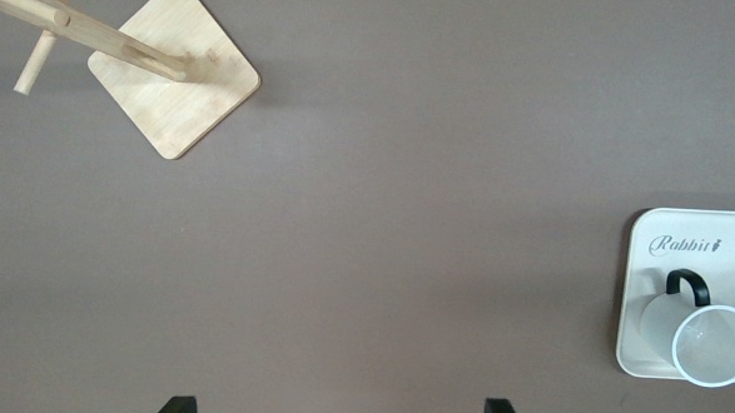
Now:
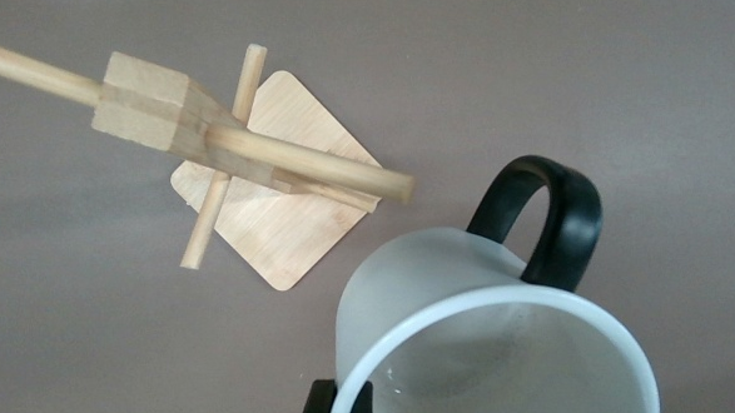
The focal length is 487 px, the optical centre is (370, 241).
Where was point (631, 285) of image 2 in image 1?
[455, 187]
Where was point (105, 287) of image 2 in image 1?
[38, 143]
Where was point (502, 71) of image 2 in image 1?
out of view
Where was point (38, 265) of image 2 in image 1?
out of view
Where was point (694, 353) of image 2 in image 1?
[504, 250]
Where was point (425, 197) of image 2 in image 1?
[287, 94]
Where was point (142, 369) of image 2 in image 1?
[63, 210]
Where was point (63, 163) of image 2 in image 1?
[8, 41]
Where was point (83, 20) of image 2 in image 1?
out of view
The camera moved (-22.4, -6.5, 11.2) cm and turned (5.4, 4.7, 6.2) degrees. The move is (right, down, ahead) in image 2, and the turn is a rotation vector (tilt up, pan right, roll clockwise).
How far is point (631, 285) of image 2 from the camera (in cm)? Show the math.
In image 1: (455, 187)
Lens distortion: small
Without the rotation = (455, 187) rotated by (-5.4, -4.7, -6.2) degrees = (410, 227)
Parallax in x = 410 - 631 = -221 px
Pixels from centre = 410 - 370 = 40 px
Depth = (focal length * move right - pixels from centre * move ahead) / parallax = (487 * (-22.4) - 40 * 11.2) / (-221) = (-10908.8 - 448) / (-221) = -11356.8 / (-221) = 51.4 cm
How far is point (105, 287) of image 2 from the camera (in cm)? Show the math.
In image 1: (38, 143)
Lens distortion: small
Without the rotation = (38, 143) rotated by (-5.4, -4.7, -6.2) degrees = (-27, 226)
Parallax in x = -27 - 105 = -132 px
Pixels from centre = -27 - 370 = -397 px
Depth = (focal length * move right - pixels from centre * move ahead) / parallax = (487 * (-22.4) - (-397) * 11.2) / (-132) = (-10908.8 - (-4446.4)) / (-132) = -6462.4 / (-132) = 49.0 cm
